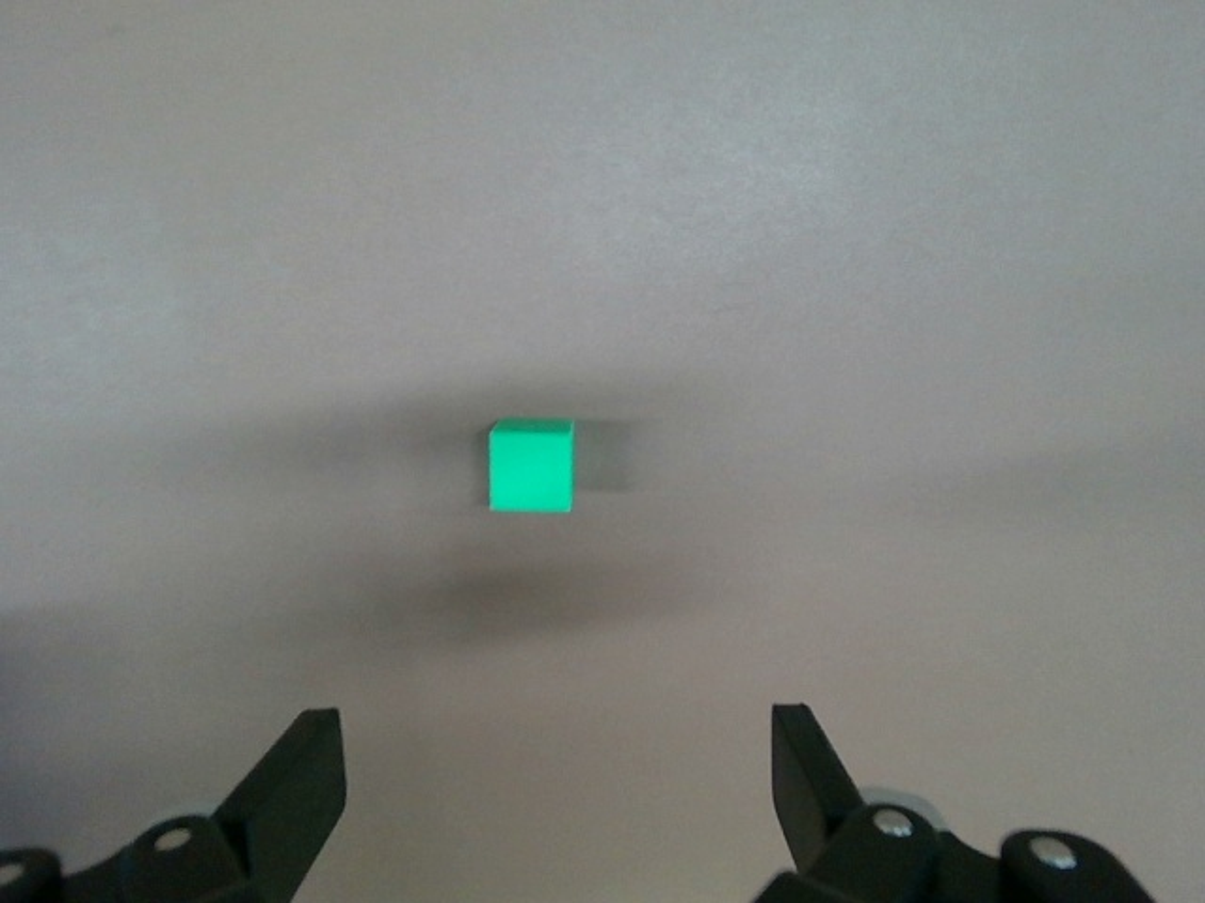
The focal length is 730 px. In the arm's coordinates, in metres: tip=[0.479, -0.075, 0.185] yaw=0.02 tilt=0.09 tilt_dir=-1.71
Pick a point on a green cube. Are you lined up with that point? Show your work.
Green cube: pixel (530, 450)
Going straight down, the gripper lands at: (586, 499)
Offset right in the image ≈ -0.022 m
Offset up in the image ≈ 0.030 m
Image right, in the arm's axes = (cos(yaw), sin(yaw)) = (cos(0.02), sin(0.02)) = (1.000, 0.020)
Image up, in the arm's axes = (-sin(yaw), cos(yaw)) = (-0.020, 1.000)
Move = offset right * image right + offset up * image up = -0.022 * (1.000, 0.020) + 0.030 * (-0.020, 1.000) = (-0.023, 0.030) m
Goal = tip + move = (0.479, -0.075) + (-0.023, 0.030) = (0.456, -0.045) m
Distance to move = sqrt((-0.023)^2 + 0.030^2) = 0.038 m
Lined up (within 0.02 m)? 0.038 >= 0.02, so no
